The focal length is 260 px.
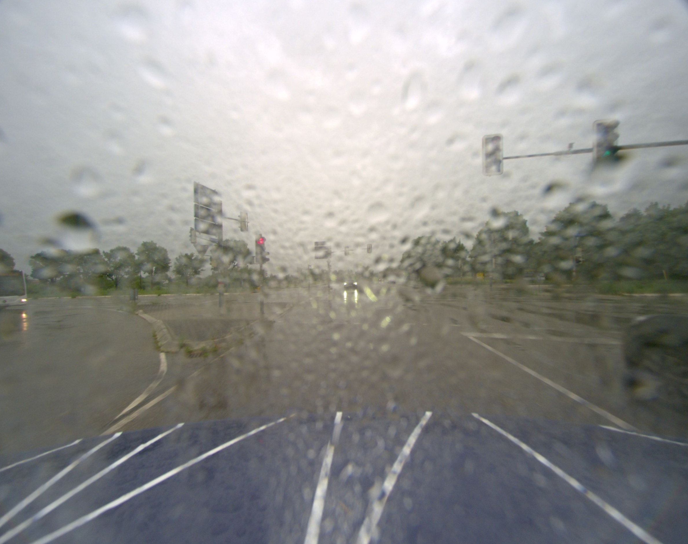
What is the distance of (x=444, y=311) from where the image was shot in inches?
475

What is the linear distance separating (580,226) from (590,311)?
32.6 metres

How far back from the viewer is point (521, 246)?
147ft

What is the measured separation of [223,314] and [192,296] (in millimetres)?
17405

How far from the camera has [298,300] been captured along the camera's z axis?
736 inches

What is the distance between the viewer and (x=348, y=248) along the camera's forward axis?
128 ft

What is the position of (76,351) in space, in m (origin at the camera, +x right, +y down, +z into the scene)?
(-6.77, 2.01, 6.52)

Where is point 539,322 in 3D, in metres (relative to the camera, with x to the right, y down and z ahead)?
(6.82, 1.76, 9.31)

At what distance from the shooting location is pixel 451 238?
53.6 metres

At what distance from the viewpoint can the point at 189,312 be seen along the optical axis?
13.5 m

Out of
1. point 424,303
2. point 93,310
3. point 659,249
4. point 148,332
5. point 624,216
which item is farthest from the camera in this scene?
point 624,216

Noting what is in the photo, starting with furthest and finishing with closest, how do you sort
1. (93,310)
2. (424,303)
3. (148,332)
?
(93,310), (424,303), (148,332)

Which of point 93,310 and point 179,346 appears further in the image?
point 93,310

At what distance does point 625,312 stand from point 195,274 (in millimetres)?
58162

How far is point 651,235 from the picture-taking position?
35969 mm

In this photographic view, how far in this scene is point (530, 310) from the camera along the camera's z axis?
1226 centimetres

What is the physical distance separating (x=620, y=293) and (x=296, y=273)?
33954 millimetres

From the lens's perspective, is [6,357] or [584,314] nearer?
[6,357]

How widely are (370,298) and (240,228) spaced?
406 inches

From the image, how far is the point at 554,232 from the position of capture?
3944 cm

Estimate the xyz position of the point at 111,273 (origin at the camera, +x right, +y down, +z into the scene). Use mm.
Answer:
(-45838, 253, 51278)

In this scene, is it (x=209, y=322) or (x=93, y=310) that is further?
(x=93, y=310)

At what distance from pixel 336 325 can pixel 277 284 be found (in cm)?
4628
